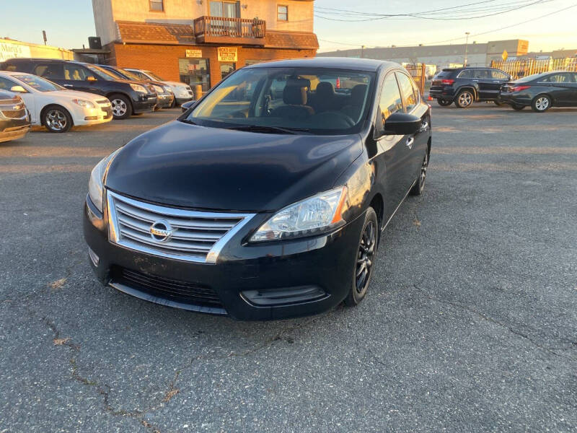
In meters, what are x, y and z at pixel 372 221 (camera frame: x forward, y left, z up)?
(2.99, -0.59, -0.04)

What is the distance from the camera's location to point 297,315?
96.0 inches

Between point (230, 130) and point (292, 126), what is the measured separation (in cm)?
48

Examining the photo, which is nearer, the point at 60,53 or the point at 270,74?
the point at 270,74

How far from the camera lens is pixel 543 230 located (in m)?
4.50

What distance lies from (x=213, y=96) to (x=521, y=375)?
131 inches

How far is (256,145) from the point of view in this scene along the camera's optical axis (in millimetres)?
2912

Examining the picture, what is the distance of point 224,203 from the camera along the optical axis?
7.54ft

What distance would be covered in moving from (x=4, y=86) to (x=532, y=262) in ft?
36.4

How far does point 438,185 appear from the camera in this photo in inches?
248

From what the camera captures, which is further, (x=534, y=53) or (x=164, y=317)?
(x=534, y=53)

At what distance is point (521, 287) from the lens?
10.8 ft

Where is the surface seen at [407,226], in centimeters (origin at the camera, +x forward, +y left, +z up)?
(461, -129, -11)

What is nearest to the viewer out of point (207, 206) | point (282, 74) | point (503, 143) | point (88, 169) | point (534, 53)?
point (207, 206)

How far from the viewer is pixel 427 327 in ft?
9.00

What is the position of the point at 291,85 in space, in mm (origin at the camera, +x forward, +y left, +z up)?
(3777, -22, 1162)

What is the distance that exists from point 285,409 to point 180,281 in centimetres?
87

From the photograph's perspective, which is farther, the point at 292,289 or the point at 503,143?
the point at 503,143

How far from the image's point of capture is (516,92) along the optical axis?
53.6ft

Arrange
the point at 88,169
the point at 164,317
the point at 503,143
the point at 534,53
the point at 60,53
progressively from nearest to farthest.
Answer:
the point at 164,317 < the point at 88,169 < the point at 503,143 < the point at 60,53 < the point at 534,53

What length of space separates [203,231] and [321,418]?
1.11 meters

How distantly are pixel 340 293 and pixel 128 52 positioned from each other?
1007 inches

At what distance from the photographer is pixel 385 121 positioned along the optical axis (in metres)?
3.34
